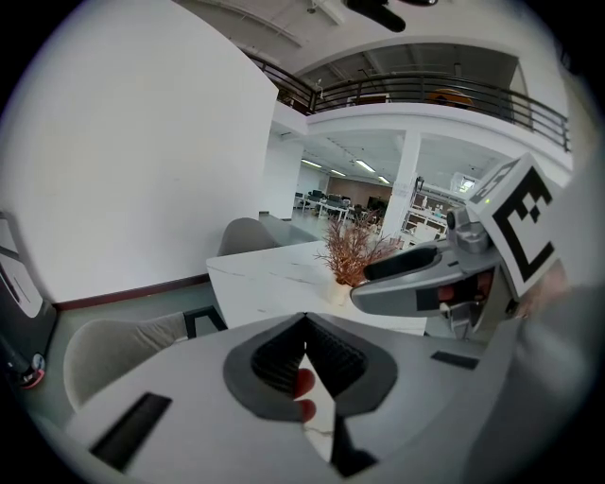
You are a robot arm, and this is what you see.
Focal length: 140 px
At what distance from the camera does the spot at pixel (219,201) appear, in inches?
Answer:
46.5 inches
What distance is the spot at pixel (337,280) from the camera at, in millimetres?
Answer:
405 millimetres
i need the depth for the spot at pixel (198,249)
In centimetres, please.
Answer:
119.0 centimetres
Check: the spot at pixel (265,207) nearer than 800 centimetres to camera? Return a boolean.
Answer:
true
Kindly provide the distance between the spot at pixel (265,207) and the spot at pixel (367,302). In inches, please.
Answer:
173.8 inches
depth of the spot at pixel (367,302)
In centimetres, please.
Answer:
10.8 centimetres
